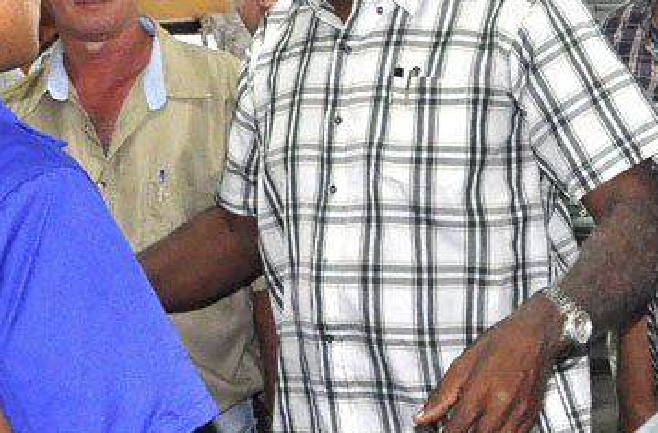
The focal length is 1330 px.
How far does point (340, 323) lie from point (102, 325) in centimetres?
69

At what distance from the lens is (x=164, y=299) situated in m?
2.36

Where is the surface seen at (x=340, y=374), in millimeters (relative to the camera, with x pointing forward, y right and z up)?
(2021, 17, -242)

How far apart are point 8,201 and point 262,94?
35.2 inches

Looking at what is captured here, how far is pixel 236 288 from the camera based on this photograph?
2413 mm

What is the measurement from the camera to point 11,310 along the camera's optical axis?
1354mm

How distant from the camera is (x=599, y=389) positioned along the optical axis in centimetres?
600

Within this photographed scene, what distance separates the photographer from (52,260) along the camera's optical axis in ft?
4.43

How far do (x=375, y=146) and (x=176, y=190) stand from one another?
2.53ft

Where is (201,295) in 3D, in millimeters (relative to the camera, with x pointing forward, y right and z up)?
(2369, -226, -142)

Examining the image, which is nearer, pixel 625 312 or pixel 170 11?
pixel 625 312

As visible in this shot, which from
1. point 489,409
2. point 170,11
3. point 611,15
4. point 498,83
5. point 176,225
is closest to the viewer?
point 489,409

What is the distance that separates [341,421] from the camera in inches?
79.7

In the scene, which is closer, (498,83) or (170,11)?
(498,83)

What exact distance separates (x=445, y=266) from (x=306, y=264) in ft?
0.75

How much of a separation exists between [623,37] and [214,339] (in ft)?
5.70

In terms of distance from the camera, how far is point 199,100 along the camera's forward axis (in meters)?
2.72

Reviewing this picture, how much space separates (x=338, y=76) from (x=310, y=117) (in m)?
0.08

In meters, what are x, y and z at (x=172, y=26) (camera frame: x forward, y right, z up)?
(11.50, -1.35, 1.63)

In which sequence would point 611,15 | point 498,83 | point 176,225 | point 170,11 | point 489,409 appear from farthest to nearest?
point 170,11 > point 611,15 > point 176,225 > point 498,83 > point 489,409

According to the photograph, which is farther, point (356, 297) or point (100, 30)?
point (100, 30)

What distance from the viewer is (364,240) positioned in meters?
1.98

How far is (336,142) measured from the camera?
2.02 m
